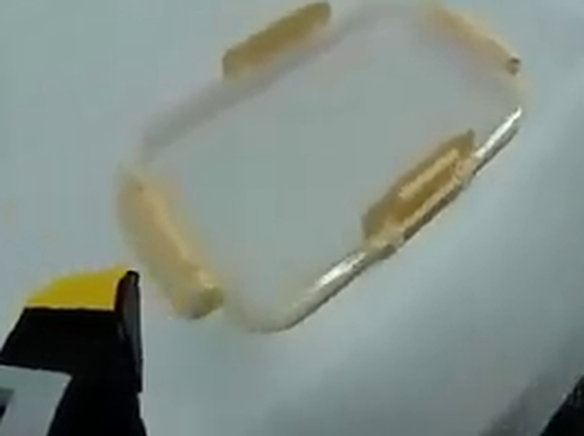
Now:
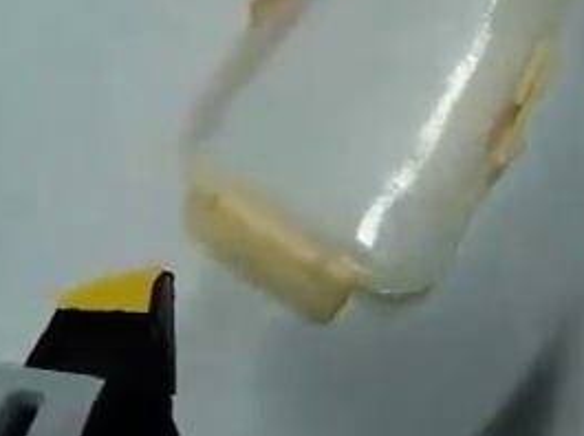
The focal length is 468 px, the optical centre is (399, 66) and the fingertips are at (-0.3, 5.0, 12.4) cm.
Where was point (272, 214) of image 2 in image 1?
[179, 222]
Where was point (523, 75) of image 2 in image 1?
[417, 176]
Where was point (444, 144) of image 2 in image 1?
[342, 217]
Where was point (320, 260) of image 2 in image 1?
[196, 268]
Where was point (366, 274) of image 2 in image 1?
[229, 292]
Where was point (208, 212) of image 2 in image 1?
[132, 196]
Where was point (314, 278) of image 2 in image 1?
[188, 279]
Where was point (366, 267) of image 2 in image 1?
[232, 288]
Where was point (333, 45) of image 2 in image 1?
[286, 112]
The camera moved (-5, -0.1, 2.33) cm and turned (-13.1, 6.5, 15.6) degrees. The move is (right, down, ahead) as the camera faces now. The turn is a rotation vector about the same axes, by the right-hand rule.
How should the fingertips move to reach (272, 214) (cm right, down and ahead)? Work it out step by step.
Match in image 1: (179, 222)
Lens distortion: too large to triangulate
Depth ≈ 15.5 cm
Right of the camera ≈ -4.5 cm
Down from the camera ≈ 5.2 cm
Offset = (right, down, depth) − fingertips = (-4.5, 5.2, 15.5) − (-0.3, 5.0, 12.4) = (-4.2, 0.2, 3.1) cm
Between the fingers? no
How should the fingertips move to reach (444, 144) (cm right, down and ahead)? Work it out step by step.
Match in image 1: (342, 217)
Lens distortion: small
Without the rotation = (342, 217) rotated by (13.1, -6.5, -15.6) degrees = (319, 124)
Disparity in x = 319 − 444 = -125 px
Pixels from centre = 319 − 399 = -80 px
Depth = (focal length × move right − pixels from centre × move ahead) ÷ disparity = (468 × (-5) − (-80) × 2.33) ÷ (-125) = (-2340 − (-186.4)) ÷ (-125) = -2153.6 ÷ (-125) = 17.2 cm
Right of the camera = (x − centre x) × depth ÷ focal length = (444 − 399) × 17.2 ÷ 468 = 1.7 cm
Down from the camera = (y − centre y) × depth ÷ focal length = (144 − 66) × 17.2 ÷ 468 = 2.9 cm
Offset = (right, down, depth) − fingertips = (1.7, 2.9, 17.2) − (-0.3, 5.0, 12.4) = (2.0, -2.1, 4.8) cm
Between the fingers? no
